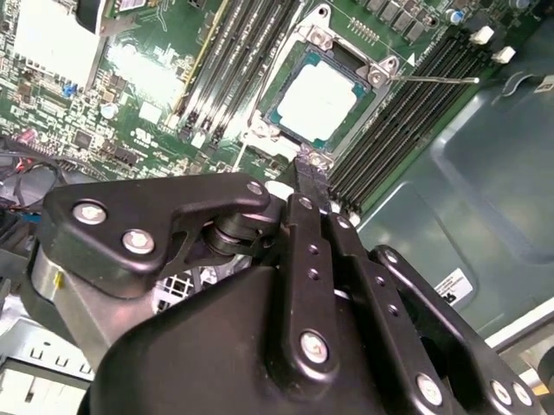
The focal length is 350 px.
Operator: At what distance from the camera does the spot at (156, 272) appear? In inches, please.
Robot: 2.7 in
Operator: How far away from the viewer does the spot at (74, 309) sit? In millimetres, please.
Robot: 67 mm
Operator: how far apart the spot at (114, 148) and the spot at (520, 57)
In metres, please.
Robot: 0.283 m
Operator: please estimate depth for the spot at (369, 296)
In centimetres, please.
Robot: 8.6 cm
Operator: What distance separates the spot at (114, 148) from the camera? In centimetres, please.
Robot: 25.6 cm
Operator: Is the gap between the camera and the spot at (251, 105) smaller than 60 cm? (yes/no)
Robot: Yes
